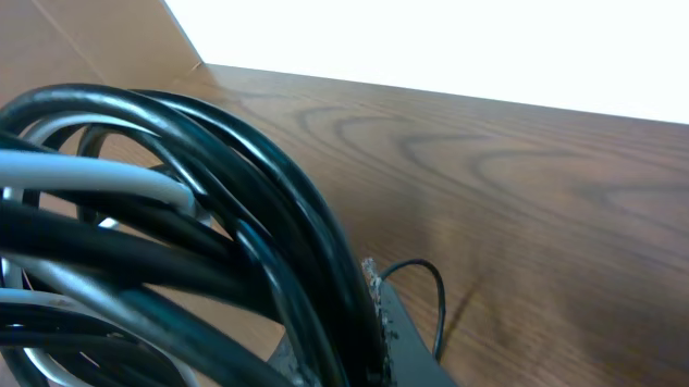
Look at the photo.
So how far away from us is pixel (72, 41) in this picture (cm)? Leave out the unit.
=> 72.9
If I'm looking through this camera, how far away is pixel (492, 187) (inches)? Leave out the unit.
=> 13.3
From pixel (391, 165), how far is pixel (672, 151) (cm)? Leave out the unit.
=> 24.9
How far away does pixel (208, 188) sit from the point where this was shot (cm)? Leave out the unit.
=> 6.7
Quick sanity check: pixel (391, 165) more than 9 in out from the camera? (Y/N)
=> Y
